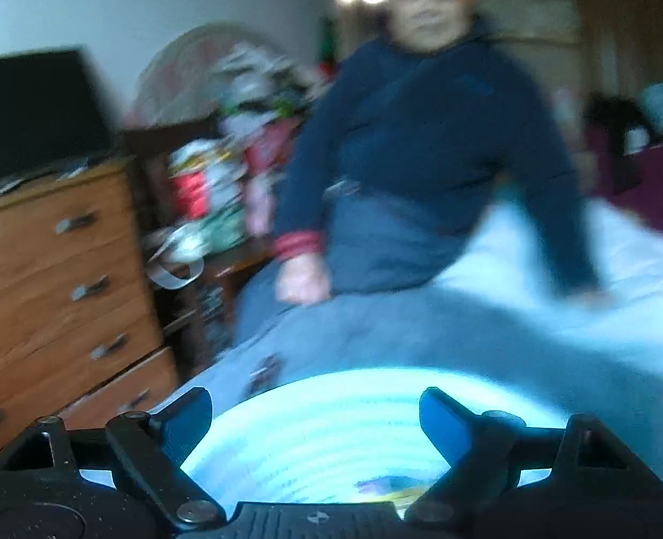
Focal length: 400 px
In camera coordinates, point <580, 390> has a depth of 495 millimeters.
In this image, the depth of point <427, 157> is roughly 732 millimeters.
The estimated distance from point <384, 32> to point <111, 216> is 855 millimeters.
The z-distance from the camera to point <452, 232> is 822 millimeters.
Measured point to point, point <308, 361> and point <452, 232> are 421 millimeters apart.
